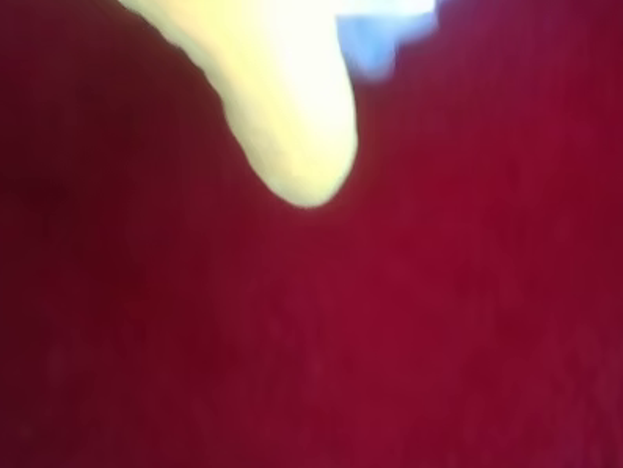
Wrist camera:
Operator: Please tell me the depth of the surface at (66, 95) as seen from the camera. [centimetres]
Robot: Approx. 52.0 cm.
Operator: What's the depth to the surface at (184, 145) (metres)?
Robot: Approx. 0.510 m.
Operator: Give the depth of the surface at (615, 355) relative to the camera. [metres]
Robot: Approx. 0.472 m.
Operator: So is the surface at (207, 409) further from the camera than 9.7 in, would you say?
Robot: Yep.
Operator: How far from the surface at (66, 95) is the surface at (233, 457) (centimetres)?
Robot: Approx. 21.1 cm.
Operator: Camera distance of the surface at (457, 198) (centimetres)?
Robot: Approx. 49.7 cm.
